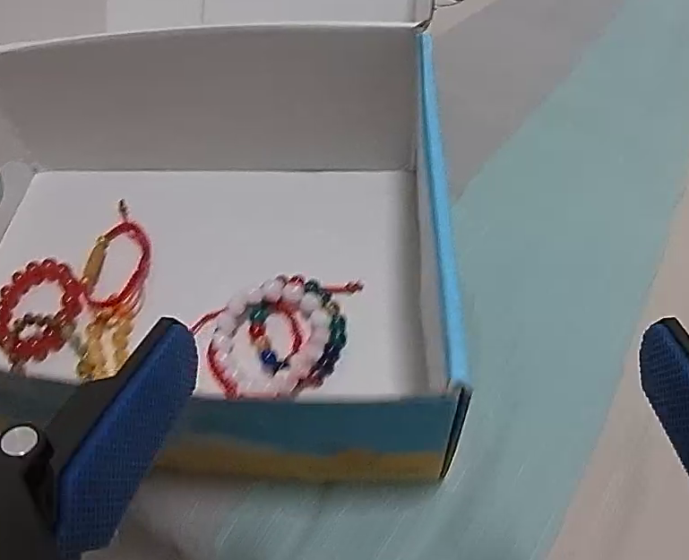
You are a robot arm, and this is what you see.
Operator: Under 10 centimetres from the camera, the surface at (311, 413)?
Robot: no
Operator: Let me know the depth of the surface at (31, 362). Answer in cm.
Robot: 31.4 centimetres
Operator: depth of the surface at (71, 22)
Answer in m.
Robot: 0.449 metres
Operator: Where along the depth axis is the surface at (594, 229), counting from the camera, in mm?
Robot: 353 millimetres
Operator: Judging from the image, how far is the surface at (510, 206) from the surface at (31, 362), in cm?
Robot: 34.2 centimetres
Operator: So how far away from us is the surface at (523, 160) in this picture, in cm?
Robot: 40.2 centimetres
